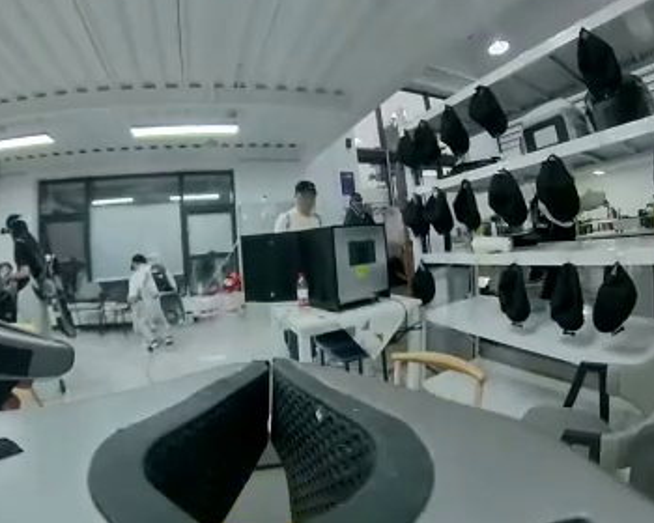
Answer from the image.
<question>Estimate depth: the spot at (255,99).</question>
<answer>That's 258.8cm.</answer>
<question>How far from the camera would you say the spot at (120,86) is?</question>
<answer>Close to 197.5cm.</answer>
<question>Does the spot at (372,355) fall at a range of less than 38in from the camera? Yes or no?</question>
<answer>no</answer>
